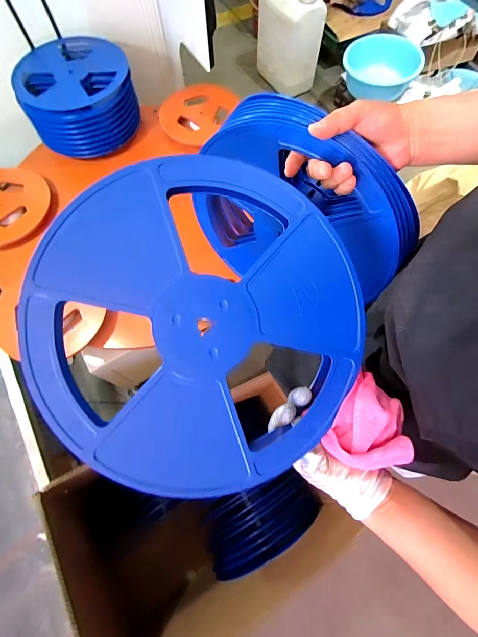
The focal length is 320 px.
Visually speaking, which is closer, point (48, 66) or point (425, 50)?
point (48, 66)

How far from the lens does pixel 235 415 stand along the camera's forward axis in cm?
31.3

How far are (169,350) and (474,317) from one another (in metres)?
0.244

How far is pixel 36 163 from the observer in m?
0.968

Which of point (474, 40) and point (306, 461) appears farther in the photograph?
point (474, 40)

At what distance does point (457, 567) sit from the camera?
27.9 centimetres

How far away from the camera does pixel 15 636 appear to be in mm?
629

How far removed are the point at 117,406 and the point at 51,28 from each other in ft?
3.970

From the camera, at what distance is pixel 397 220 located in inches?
15.28

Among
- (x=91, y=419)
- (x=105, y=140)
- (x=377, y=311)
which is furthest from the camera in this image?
(x=105, y=140)

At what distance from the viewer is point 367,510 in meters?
0.337

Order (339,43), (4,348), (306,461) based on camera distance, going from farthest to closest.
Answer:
(339,43) > (4,348) > (306,461)

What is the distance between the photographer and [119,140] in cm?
97.4

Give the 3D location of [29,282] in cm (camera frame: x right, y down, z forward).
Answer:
(-18.8, -3.2, 28.6)

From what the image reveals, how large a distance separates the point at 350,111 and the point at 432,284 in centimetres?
19.5

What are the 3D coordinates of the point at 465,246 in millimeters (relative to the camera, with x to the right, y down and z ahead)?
(169, -54, 237)

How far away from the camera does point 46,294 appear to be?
11.41 inches

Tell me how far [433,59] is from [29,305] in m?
2.011

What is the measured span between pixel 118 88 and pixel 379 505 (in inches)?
42.65

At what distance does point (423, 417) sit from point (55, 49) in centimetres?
128.8

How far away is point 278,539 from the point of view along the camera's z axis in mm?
774

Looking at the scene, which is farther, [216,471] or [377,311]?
[377,311]

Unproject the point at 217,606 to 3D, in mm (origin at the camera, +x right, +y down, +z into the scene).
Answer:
(-42, 572, 632)
